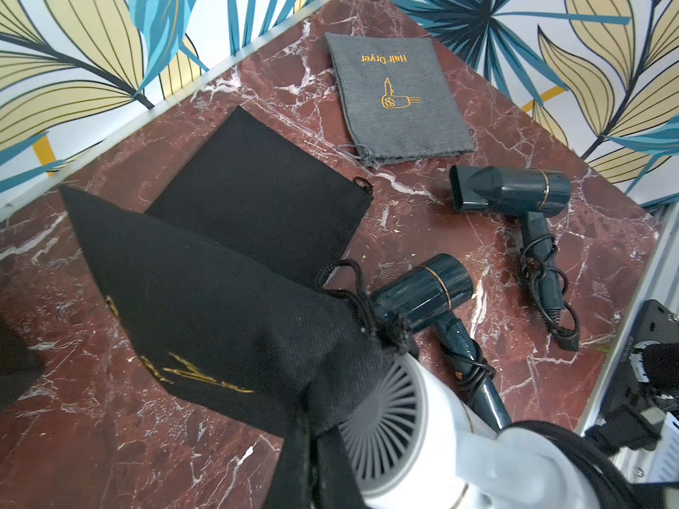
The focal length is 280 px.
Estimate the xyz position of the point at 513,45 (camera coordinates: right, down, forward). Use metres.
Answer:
(0.320, -0.366, 0.567)

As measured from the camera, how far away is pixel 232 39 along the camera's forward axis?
46.9 centimetres

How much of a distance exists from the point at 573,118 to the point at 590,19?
0.154 metres

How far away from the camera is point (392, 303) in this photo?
0.335m

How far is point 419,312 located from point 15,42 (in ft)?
1.644

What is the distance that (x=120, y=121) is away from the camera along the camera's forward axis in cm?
39.3

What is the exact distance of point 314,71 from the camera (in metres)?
0.488

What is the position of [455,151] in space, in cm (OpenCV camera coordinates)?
(18.5, -15.7, 48.4)

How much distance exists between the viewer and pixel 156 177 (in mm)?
374

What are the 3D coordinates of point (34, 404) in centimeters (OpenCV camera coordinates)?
(-32.8, 15.1, 27.5)

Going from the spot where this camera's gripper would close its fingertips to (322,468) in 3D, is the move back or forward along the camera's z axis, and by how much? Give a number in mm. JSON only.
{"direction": "back", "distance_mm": 28}

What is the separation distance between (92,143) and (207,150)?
0.168 meters

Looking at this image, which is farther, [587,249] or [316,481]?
[587,249]

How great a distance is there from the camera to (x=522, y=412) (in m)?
0.399

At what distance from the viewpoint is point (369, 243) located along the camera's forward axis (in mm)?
419

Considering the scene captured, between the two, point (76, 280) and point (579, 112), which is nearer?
point (76, 280)

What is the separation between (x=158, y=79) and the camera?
403mm

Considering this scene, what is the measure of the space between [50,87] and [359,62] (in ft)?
1.449

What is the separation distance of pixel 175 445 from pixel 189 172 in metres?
0.315

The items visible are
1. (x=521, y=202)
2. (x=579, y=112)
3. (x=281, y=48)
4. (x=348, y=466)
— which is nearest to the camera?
(x=348, y=466)

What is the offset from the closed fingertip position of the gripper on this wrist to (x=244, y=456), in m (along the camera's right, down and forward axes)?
(-0.098, 0.161, 0.214)

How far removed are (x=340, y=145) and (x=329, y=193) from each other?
9.3 centimetres

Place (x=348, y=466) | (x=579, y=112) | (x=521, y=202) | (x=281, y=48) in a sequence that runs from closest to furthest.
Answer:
1. (x=348, y=466)
2. (x=521, y=202)
3. (x=281, y=48)
4. (x=579, y=112)

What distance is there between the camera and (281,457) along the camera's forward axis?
7.0cm

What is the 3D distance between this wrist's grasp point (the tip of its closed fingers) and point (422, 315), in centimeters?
26.8

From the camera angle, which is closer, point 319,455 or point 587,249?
point 319,455

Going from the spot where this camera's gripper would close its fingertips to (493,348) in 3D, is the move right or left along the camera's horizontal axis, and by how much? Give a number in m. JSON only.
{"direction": "right", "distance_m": 0.218}
